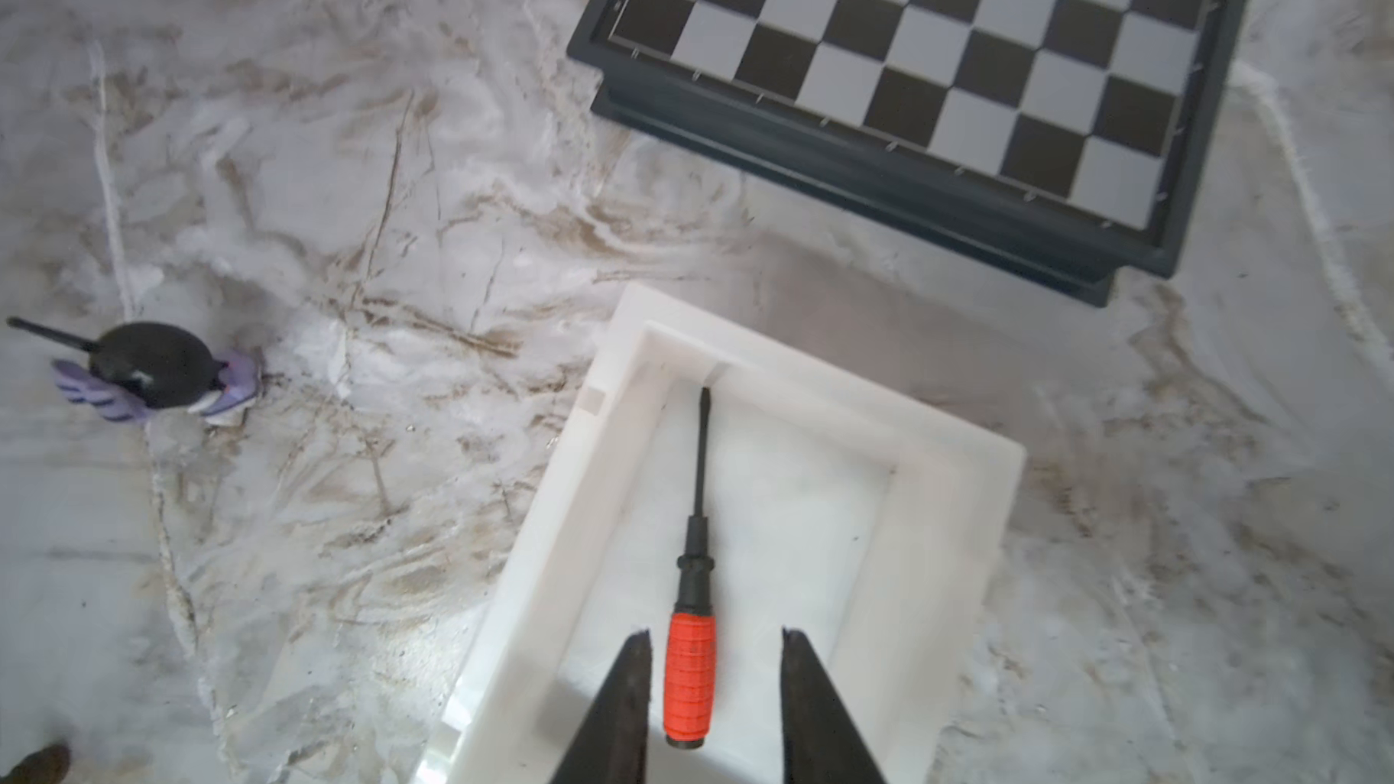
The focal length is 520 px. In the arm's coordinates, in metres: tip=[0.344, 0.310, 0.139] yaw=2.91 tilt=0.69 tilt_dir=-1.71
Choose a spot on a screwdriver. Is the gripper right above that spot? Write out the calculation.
Screwdriver: pixel (695, 632)
Going straight down, the gripper lands at: (734, 568)
Error right in the image: about -0.015 m
Error up in the image: about -0.019 m
Image right, in the arm's axes = (cos(yaw), sin(yaw)) = (cos(2.91), sin(2.91)) = (-0.973, 0.230)
Image up, in the arm's axes = (-sin(yaw), cos(yaw)) = (-0.230, -0.973)
Move = error right * image right + error up * image up = -0.015 * (-0.973, 0.230) + (-0.019) * (-0.230, -0.973) = (0.019, 0.015) m
Target = tip + move = (0.344, 0.310) + (0.019, 0.015) = (0.363, 0.325) m
Distance to move = sqrt(0.019^2 + 0.015^2) = 0.024 m
Lined up (within 0.02 m)? 0.024 >= 0.02, so no
